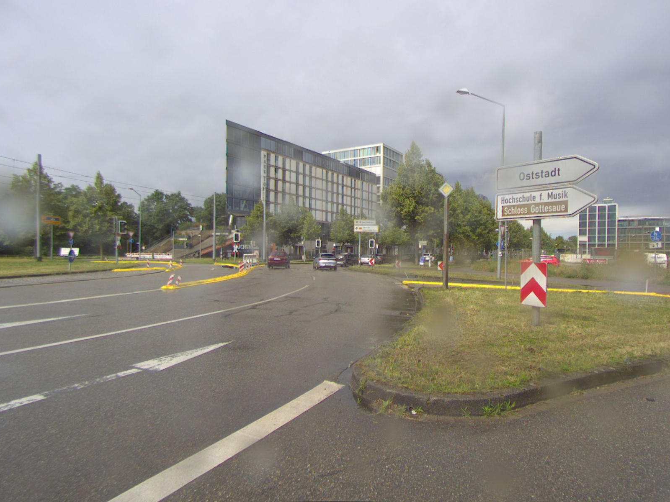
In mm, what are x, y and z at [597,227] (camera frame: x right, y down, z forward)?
(4240, -361, 6609)

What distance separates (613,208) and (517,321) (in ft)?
7.94

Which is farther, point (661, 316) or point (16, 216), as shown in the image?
point (16, 216)

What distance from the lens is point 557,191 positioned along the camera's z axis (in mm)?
6997

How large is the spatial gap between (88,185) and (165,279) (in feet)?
184

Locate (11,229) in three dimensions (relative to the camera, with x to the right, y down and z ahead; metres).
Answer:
(-44.50, -2.85, 57.22)

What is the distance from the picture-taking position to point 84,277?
1592 centimetres

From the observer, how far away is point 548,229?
7.37m

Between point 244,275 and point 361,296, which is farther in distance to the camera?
point 361,296

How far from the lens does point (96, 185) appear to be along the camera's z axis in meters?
59.8

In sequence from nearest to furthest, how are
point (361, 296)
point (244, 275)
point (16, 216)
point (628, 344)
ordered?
point (628, 344) → point (244, 275) → point (361, 296) → point (16, 216)

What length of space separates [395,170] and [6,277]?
140 ft

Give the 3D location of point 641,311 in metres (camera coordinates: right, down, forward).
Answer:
(6.97, 1.33, 9.28)

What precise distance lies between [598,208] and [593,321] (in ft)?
6.60

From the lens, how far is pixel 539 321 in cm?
748

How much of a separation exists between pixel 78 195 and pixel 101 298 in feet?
196

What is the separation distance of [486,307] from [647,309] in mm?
3865

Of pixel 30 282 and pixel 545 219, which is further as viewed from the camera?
pixel 30 282

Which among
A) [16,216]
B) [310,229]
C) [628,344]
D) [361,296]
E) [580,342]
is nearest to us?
[628,344]

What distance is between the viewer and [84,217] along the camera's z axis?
5814 cm

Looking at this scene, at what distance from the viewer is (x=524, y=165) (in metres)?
7.43

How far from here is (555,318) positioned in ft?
27.9

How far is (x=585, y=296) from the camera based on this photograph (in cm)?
1212
